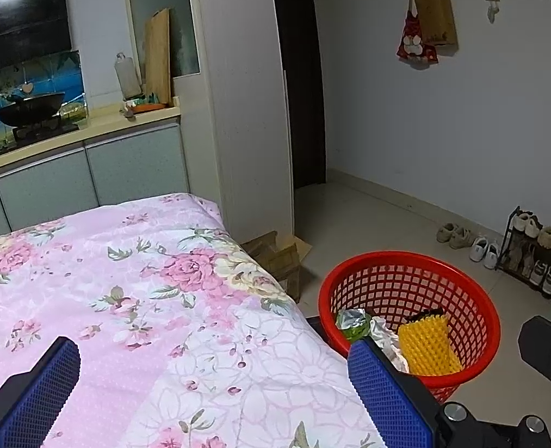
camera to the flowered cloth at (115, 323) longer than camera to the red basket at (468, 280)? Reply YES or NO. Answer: NO
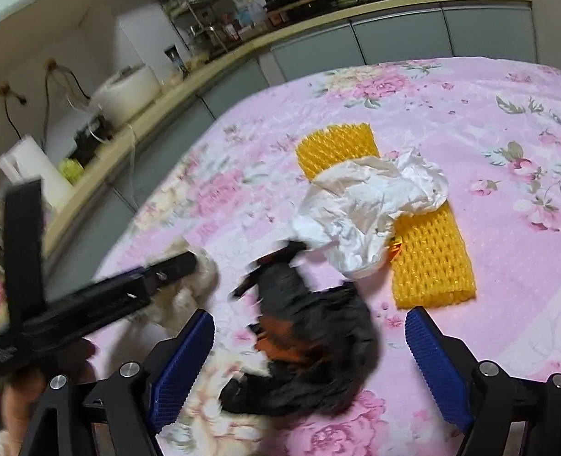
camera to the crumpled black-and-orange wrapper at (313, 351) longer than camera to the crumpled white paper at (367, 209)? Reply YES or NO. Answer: NO
